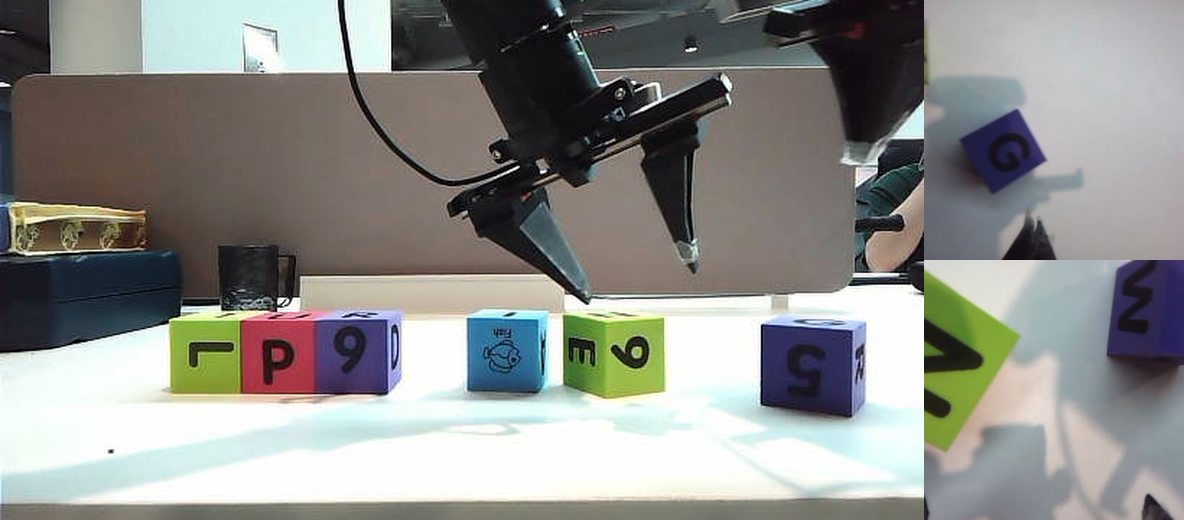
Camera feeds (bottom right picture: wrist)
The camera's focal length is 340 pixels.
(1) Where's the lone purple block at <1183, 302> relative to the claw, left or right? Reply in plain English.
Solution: Relative to my fingers, the lone purple block at <1183, 302> is on my right.
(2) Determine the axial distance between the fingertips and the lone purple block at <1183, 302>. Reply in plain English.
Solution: For the fingertips to be even with the lone purple block at <1183, 302>, the arm must advance 8.1 cm.
